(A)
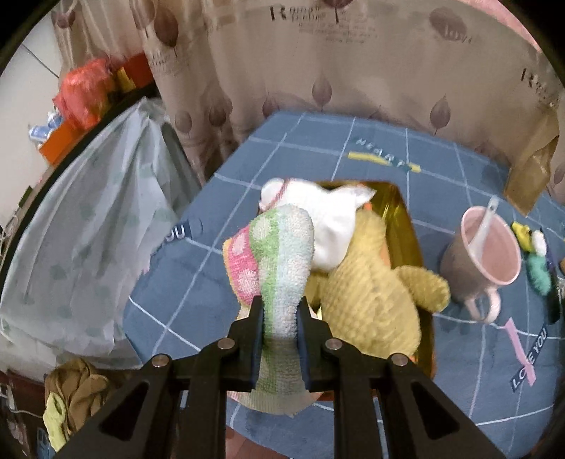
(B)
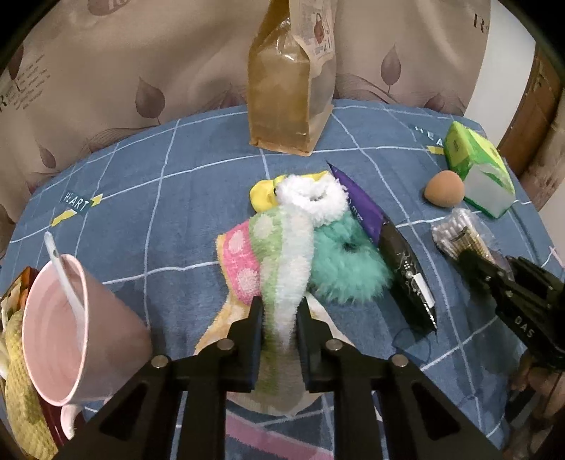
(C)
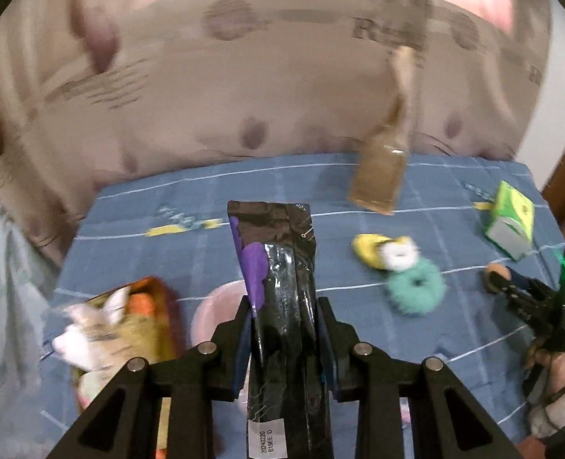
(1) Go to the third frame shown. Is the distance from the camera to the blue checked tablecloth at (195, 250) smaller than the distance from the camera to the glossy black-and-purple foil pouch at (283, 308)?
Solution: no
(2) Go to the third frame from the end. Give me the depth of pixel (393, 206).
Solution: Maybe 24.5 centimetres.
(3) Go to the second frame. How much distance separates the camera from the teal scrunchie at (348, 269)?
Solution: It's 13.8 centimetres away.
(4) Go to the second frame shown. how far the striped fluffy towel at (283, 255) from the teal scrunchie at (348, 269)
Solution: My estimate is 5.1 centimetres.
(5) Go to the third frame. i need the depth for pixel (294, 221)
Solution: Looks like 12.7 centimetres.
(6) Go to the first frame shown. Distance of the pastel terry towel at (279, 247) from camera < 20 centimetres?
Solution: yes
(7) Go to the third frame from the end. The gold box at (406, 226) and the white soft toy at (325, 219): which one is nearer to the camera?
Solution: Pretty sure it's the white soft toy.
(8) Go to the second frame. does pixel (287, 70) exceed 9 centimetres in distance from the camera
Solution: yes
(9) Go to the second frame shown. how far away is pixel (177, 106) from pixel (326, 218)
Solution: Approximately 32.4 centimetres.
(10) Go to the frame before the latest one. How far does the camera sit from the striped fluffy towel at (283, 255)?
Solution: About 11.4 centimetres.
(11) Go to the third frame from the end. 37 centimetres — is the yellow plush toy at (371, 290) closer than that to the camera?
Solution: yes
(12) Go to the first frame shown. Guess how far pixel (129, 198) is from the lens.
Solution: I'd say 54.7 centimetres.
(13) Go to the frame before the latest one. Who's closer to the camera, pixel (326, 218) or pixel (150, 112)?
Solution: Pixel (326, 218) is closer.
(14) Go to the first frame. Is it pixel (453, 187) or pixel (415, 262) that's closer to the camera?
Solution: I'd say pixel (415, 262).
